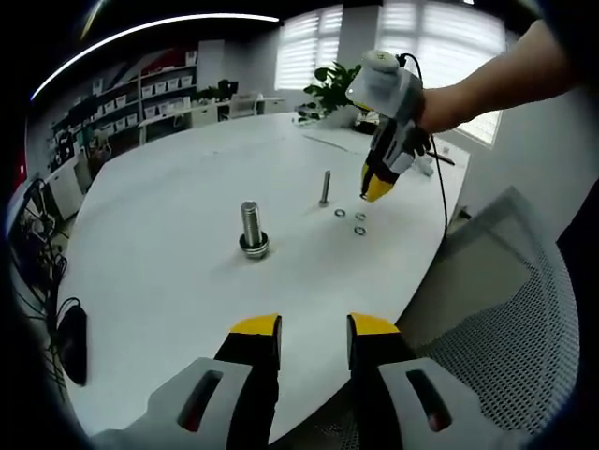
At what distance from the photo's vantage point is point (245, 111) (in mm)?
2890

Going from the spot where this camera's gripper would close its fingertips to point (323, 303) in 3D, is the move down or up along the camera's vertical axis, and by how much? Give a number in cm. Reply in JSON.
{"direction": "down", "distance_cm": 2.8}

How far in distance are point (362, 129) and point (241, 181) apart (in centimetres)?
78.0

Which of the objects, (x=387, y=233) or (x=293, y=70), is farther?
(x=293, y=70)

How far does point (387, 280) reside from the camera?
22.3 centimetres

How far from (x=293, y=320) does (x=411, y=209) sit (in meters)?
0.308

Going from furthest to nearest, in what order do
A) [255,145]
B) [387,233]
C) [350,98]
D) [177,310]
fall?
1. [255,145]
2. [387,233]
3. [350,98]
4. [177,310]

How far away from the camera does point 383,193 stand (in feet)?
0.833

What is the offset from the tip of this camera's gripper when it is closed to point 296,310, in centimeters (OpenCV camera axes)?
(-1.2, 3.3, 6.3)

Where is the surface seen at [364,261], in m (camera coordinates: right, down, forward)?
(0.069, 0.043, 0.246)

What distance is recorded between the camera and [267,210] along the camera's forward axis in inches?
12.27

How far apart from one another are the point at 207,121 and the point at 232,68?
315.0 centimetres

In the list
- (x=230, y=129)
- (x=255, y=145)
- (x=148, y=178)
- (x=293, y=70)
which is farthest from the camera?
(x=293, y=70)

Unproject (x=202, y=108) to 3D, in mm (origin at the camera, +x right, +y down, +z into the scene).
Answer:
(-1648, -1810, 2278)

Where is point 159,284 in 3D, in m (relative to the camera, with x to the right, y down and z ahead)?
(-0.184, 0.069, 0.182)

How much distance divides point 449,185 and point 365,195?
42.8cm

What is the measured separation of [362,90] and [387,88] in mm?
27

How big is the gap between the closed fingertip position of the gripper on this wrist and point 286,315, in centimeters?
7.1

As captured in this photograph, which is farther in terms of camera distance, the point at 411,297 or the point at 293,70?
the point at 293,70

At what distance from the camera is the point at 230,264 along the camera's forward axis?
22.2 centimetres

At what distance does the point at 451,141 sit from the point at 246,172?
2610 mm

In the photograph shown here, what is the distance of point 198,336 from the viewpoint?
0.487ft

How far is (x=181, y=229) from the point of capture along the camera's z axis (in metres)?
0.259

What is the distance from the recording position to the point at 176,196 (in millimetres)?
327

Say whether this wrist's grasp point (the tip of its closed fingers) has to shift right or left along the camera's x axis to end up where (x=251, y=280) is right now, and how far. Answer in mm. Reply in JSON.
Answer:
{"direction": "left", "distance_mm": 64}

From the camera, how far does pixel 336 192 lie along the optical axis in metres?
0.377

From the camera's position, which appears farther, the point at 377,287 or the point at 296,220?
the point at 296,220
